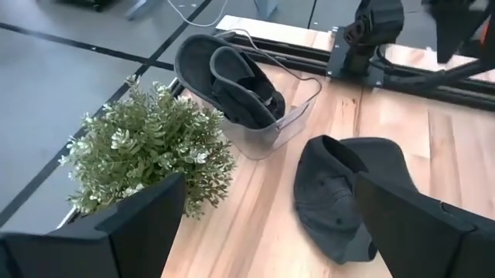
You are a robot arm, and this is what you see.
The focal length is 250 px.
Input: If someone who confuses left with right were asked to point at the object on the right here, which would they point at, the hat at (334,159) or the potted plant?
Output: the potted plant
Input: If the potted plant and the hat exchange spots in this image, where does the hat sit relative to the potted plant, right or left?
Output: left
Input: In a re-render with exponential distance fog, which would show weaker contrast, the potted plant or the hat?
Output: the hat
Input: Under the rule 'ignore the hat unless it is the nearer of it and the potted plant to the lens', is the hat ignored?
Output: yes
